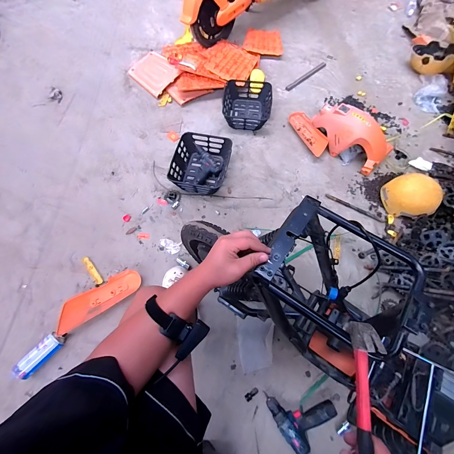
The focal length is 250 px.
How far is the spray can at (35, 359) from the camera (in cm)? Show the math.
Opposite edges: (18, 378), (64, 336)
Physical size ≈ 22.2 cm
Size in the image = √((64 − 18)² + (378 − 336)²) = 62 px
Depth = focal length × physical size / size in the image = 250 × 22.2 / 62 = 89.5 cm
